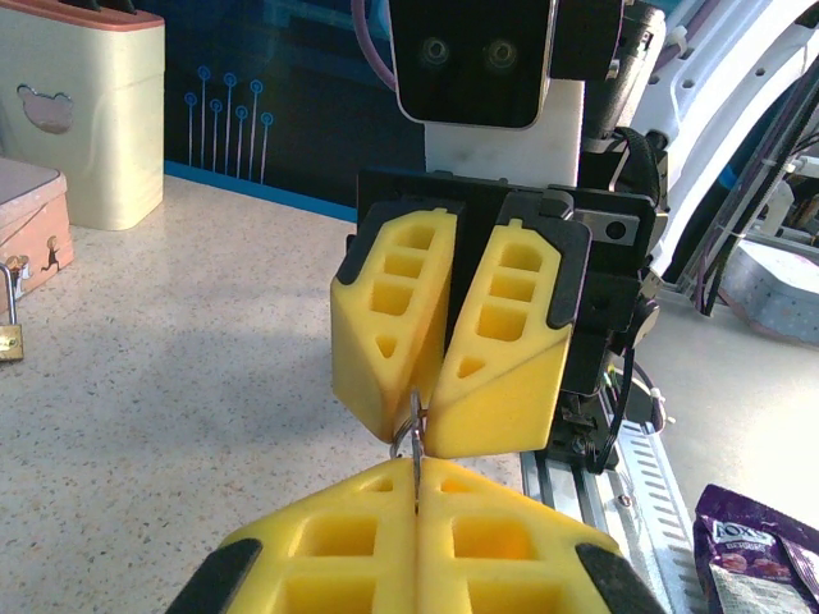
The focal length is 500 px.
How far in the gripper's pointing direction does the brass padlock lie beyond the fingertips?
about 23cm
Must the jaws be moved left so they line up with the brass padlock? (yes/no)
yes
